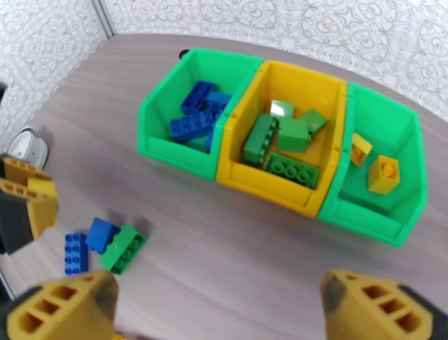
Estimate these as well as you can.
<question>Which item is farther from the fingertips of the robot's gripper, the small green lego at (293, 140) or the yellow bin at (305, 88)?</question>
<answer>The yellow bin.</answer>
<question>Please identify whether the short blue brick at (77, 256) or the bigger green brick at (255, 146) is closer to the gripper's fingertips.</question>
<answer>The bigger green brick.</answer>
